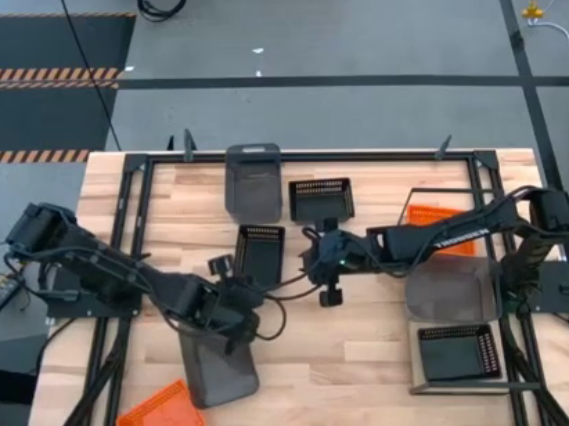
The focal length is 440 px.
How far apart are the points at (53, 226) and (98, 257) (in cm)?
9.8
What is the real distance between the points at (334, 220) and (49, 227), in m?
0.51
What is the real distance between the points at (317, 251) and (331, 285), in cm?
9.8
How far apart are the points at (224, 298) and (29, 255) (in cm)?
32.4
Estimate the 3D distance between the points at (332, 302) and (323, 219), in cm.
16.7
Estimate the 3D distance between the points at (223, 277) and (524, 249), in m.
0.58
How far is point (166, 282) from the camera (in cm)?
71.2
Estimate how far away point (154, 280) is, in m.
0.71
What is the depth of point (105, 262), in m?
0.67
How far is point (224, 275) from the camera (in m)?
0.89
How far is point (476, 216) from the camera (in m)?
0.70
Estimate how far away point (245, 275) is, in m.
0.83
